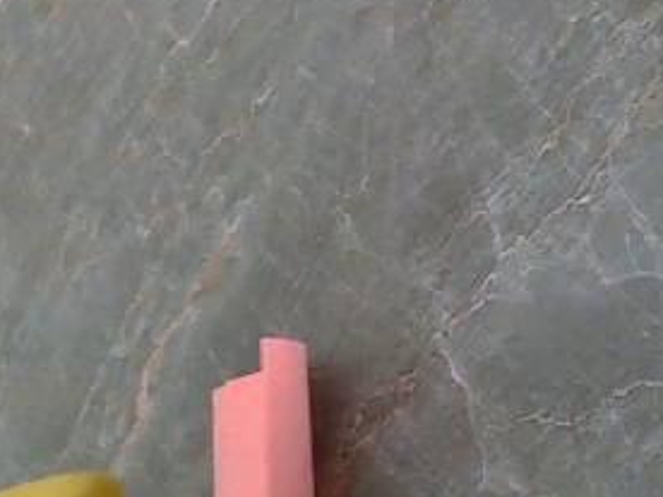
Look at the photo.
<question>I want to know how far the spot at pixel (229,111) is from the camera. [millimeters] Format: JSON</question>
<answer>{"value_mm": 365}</answer>
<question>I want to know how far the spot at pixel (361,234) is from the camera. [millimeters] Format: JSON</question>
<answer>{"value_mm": 299}</answer>
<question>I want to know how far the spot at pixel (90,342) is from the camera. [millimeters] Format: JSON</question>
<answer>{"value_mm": 419}</answer>
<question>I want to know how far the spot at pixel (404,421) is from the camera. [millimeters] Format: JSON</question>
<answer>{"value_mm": 275}</answer>
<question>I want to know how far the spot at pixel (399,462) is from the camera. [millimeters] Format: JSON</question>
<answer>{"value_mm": 273}</answer>
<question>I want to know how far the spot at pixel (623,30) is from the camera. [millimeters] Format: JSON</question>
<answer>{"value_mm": 233}</answer>
